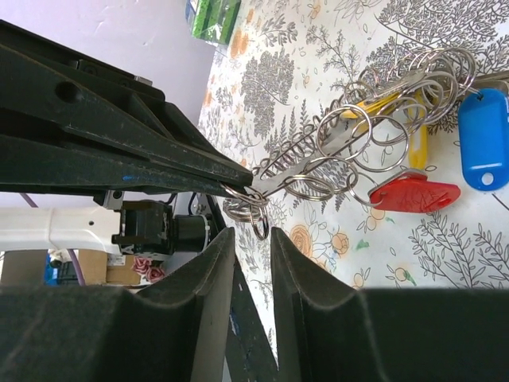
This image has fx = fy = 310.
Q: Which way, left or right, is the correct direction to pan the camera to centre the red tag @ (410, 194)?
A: Right
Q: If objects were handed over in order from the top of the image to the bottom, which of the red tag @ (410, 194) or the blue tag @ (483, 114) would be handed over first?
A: The blue tag
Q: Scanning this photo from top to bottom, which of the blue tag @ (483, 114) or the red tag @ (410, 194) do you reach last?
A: The red tag
